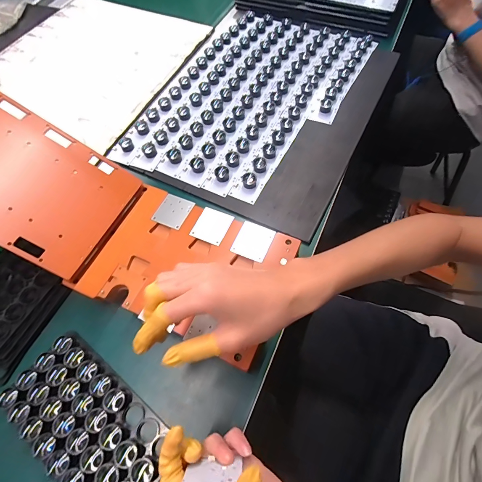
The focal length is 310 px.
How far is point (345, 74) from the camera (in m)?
0.579
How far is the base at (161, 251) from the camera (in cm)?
39.6
